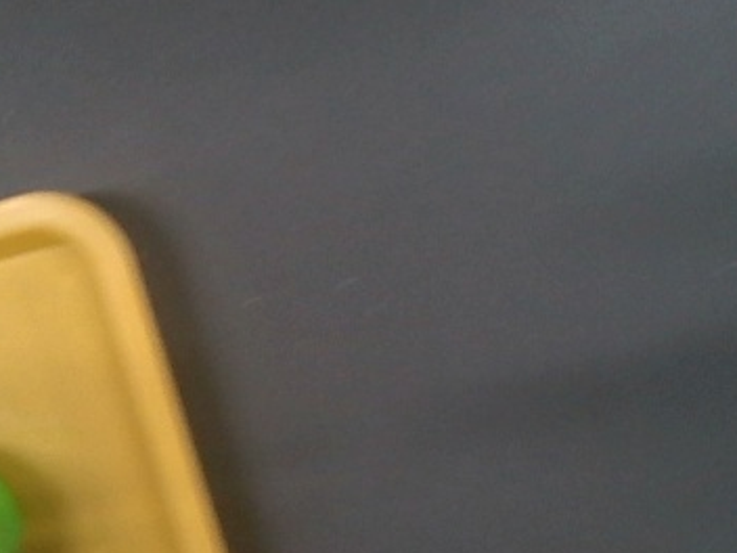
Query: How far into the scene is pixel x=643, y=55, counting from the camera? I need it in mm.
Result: about 351 millimetres
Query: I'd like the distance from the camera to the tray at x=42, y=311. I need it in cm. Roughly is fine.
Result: about 34 centimetres
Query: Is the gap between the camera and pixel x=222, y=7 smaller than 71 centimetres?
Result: yes
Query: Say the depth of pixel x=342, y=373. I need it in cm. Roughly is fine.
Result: about 36 centimetres
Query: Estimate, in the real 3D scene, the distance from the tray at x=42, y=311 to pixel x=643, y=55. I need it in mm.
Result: about 272 millimetres
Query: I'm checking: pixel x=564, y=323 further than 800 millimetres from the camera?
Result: no
